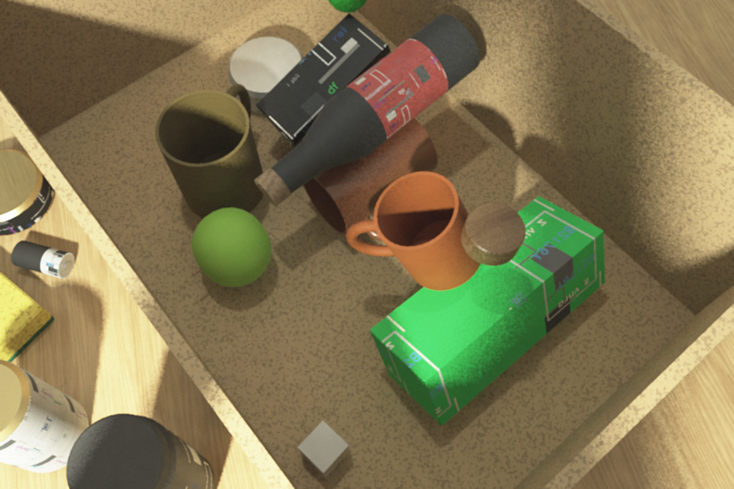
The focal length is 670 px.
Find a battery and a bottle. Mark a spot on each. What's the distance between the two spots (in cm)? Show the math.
Battery: pixel (43, 259), depth ≈ 63.6 cm
Bottle: pixel (377, 105), depth ≈ 58.2 cm
Difference in the image plane ≈ 34.3 cm
Depth difference = 63.6 - 58.2 = 5.4 cm
Distance = √(difference in the image plane² + depth difference²) = √(34.3² + 5.4²) = 34.7 cm
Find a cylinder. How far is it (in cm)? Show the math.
Location: (492, 234)
Edges: (478, 262), (507, 205)
Span in the image = √((507 - 478)² + (262 - 205)²) = 64 px
True span ≈ 4.9 cm
Depth = focal length × true span / span in the image = 670 × 4.9 / 64 = 51.3 cm
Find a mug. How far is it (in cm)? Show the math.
Location: (418, 223)
Edges: (380, 195), (469, 278)
Span in the image = √((469 - 380)² + (278 - 195)²) = 122 px
True span ≈ 10.2 cm
Depth = focal length × true span / span in the image = 670 × 10.2 / 122 = 56.0 cm
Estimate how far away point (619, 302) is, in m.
0.638
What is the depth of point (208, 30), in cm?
77.6
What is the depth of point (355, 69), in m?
0.640
